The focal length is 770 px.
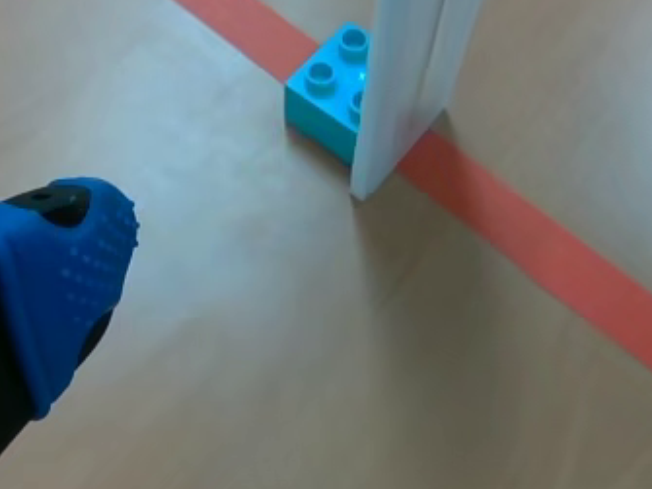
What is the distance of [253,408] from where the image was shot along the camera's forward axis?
20.3 centimetres

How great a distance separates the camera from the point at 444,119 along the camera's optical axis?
0.239 metres

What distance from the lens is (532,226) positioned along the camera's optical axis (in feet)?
0.743

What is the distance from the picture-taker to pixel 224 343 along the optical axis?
0.685 ft

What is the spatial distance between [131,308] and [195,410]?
3.3cm

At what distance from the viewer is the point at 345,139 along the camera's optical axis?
8.70 inches

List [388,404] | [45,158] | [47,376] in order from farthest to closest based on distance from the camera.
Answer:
1. [45,158]
2. [388,404]
3. [47,376]

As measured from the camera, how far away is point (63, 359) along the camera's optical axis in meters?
0.102

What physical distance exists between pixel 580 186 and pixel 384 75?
9.6 cm

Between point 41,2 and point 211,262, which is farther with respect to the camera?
point 41,2

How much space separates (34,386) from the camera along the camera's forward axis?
0.097m

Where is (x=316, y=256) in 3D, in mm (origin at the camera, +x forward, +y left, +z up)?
(219, 3, -3)

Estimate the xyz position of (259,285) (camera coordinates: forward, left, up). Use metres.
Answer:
(0.215, 0.018, -0.011)

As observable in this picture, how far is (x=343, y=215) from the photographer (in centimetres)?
22.4

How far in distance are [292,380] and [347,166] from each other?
2.58 inches

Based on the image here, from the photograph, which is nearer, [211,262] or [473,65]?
[211,262]

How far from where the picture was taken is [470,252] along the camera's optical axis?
0.730 ft

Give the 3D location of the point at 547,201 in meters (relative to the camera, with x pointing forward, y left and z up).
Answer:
(0.230, -0.068, 0.013)

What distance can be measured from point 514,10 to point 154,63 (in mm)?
123

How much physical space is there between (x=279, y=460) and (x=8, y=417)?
0.112 metres

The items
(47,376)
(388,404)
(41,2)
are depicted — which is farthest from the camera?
(41,2)

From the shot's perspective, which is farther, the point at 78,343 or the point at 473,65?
the point at 473,65

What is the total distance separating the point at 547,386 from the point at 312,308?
0.222ft
